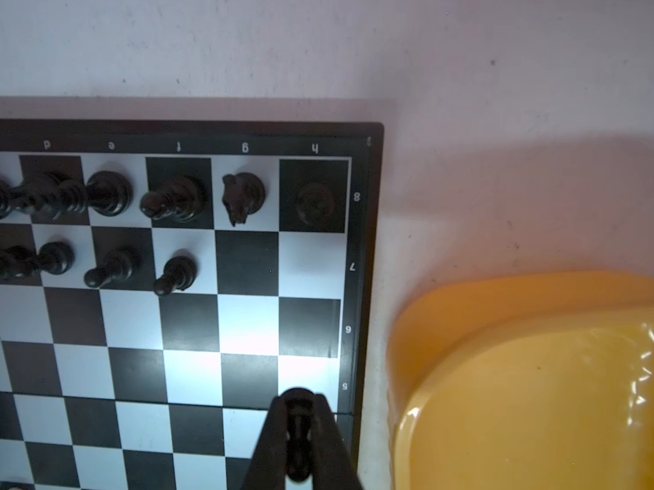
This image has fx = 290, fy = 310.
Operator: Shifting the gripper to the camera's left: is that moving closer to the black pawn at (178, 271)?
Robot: yes
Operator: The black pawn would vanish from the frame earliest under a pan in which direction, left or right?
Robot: right
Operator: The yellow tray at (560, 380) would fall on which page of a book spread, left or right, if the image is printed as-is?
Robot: right
